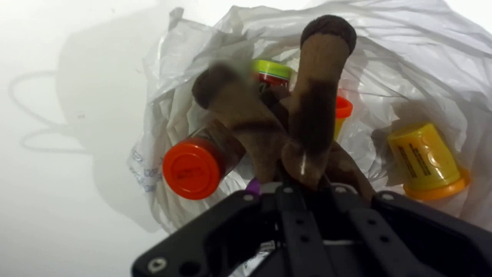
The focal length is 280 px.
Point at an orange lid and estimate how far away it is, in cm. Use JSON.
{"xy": [192, 162], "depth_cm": 19.6}
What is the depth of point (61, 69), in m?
0.319
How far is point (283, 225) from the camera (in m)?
0.096
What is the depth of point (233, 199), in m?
0.119
